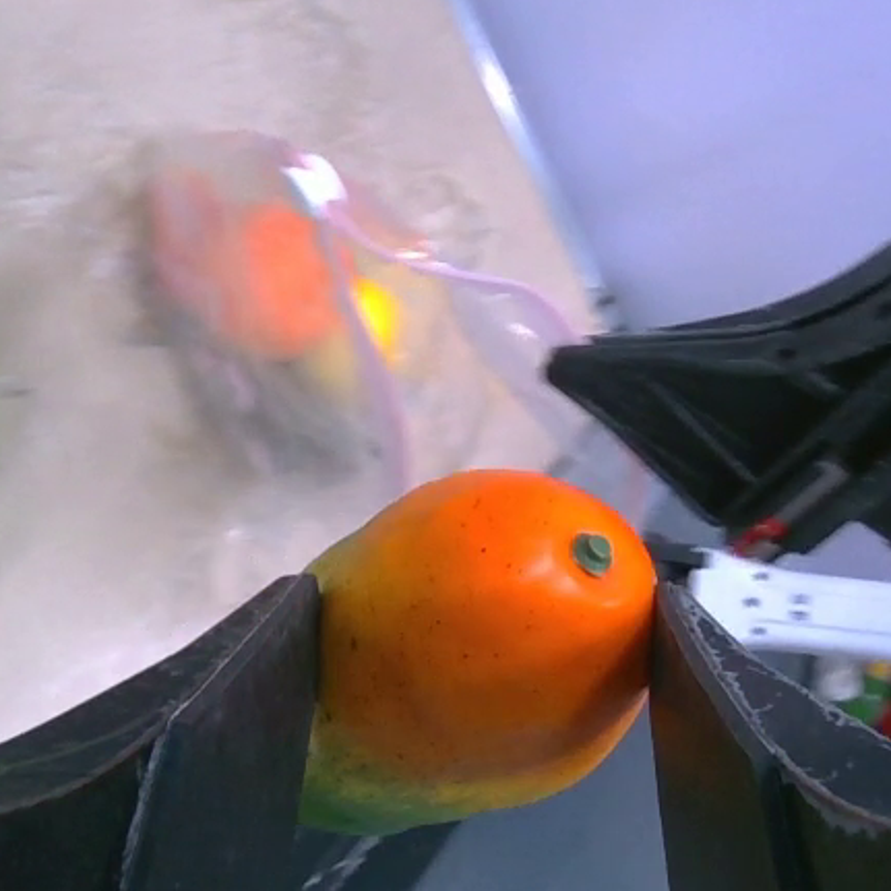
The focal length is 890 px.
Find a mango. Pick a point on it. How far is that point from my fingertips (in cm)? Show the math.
Where the fingertips would meet: at (486, 596), depth ≈ 14.8 cm
Mango: at (480, 641), depth ≈ 12.9 cm
Ahead = object depth - fingertip depth = 12.9 - 14.8 = -1.9 cm
Right of the fingertips ≈ 0.0 cm
Down from the fingertips ≈ 0.4 cm
Distance = √(ahead² + right² + down²) = √((-1.9)² + 0.0² + 0.4²) = 1.9 cm
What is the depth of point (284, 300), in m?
0.453
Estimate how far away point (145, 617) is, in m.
0.471
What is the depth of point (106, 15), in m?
0.488
